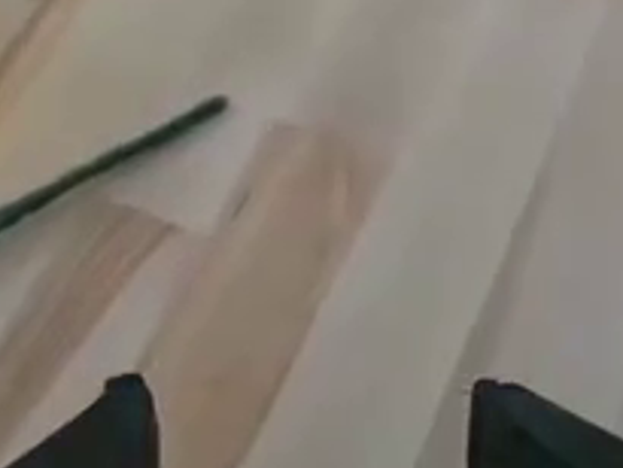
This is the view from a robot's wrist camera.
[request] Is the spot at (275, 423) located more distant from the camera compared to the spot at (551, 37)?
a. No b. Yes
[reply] a
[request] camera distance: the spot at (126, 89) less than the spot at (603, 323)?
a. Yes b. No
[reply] b
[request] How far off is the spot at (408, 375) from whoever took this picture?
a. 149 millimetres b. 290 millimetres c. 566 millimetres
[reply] b
